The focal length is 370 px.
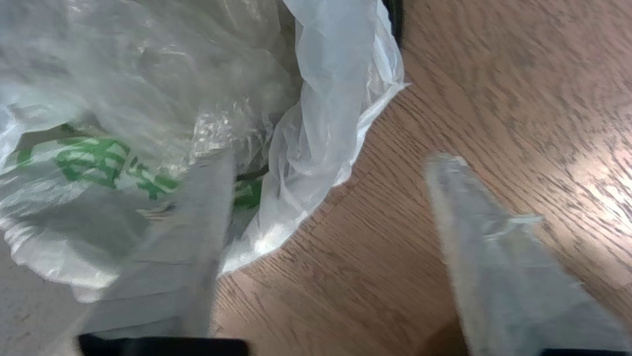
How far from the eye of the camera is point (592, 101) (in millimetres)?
372

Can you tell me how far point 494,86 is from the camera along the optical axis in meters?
0.39

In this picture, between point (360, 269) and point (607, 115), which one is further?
point (360, 269)

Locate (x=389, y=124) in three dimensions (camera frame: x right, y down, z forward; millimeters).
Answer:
(83, -61, 430)

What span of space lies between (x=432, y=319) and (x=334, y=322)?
0.14m

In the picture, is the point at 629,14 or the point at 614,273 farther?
the point at 614,273

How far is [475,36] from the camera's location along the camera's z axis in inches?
14.83

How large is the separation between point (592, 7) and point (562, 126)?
10.9cm

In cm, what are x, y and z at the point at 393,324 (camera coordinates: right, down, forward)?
(10.8, 20.8, 53.3)

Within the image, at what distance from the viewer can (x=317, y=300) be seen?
0.55 m

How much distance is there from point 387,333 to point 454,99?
0.34m

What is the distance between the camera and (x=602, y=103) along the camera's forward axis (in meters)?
0.37

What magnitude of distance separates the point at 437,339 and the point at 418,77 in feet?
1.18

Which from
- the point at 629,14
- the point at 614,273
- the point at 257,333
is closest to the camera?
the point at 629,14

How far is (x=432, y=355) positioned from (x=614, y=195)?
0.31 metres

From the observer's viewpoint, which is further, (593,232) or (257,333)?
(257,333)

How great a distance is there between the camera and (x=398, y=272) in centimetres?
49.9

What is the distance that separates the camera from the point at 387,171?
1.479 ft

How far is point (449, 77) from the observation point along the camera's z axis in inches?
15.59

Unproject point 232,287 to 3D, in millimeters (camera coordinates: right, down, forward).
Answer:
(-134, 174, 587)

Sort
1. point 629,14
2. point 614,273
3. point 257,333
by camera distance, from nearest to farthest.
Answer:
1. point 629,14
2. point 614,273
3. point 257,333

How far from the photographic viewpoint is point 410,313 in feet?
1.70

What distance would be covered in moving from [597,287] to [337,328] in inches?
13.12
